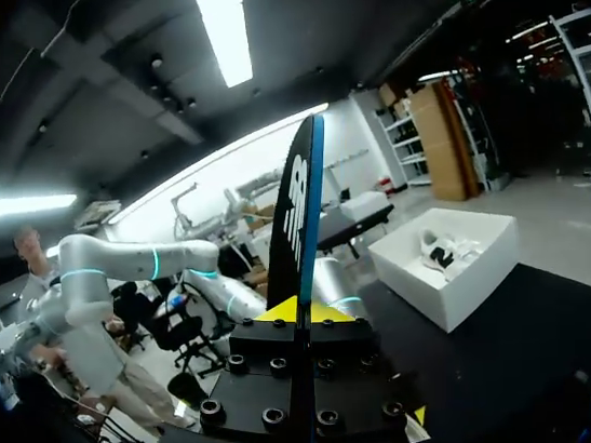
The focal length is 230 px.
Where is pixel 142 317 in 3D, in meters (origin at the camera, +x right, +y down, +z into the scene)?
(-1.581, 0.988, 1.814)

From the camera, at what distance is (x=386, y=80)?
3.87 m

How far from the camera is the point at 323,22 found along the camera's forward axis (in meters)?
2.47

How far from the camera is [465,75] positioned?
78.66 inches

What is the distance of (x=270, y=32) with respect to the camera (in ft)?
7.95

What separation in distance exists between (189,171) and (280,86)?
2647 millimetres

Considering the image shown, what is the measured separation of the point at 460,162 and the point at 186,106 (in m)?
4.50

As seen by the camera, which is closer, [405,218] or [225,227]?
[225,227]

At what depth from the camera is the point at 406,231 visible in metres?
0.73

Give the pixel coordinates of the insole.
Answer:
[303,210]

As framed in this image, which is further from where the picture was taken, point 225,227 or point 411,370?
point 225,227

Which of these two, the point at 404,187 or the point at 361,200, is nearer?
the point at 361,200

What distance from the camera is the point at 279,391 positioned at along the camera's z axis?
60 mm

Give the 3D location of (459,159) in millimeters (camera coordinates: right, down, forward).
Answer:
(2298, -860, 2521)

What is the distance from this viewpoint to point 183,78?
2.54 m

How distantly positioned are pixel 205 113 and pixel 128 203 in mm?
2947

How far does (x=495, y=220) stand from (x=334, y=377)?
24.65 inches

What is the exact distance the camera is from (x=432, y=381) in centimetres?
29.7
